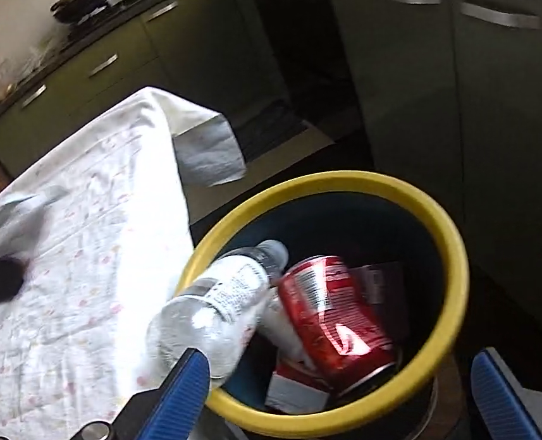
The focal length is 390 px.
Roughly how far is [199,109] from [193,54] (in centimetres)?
114.4

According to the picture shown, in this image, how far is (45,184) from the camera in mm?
517

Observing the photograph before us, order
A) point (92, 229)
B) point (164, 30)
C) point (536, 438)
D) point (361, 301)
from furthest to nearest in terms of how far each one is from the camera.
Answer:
1. point (164, 30)
2. point (92, 229)
3. point (361, 301)
4. point (536, 438)

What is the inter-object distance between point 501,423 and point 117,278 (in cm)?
28.7

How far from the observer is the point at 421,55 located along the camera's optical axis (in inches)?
24.08

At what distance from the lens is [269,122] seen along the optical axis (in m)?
1.73

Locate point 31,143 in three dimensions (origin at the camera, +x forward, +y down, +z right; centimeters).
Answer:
(148.8, -35.7, -109.1)

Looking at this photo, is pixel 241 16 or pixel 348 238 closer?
pixel 348 238

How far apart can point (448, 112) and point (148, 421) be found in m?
0.70

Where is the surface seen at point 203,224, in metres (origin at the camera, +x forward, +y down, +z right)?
(1.438, 0.013, -0.253)

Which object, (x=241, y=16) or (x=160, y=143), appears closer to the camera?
(x=160, y=143)

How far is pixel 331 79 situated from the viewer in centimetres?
106.8

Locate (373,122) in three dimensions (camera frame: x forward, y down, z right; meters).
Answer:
(0.973, -0.258, 0.261)

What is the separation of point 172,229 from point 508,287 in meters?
0.71

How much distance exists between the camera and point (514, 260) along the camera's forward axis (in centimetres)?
65.3

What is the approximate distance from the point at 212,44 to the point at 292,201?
56.87 inches

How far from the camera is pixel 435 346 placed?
0.20m

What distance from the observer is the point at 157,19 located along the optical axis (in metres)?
1.43

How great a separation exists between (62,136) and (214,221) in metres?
0.84

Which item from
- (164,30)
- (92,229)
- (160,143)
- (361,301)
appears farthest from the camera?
(164,30)

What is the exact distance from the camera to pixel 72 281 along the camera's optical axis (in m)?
0.32

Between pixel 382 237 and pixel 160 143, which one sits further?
pixel 160 143

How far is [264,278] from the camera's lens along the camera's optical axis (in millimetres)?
288
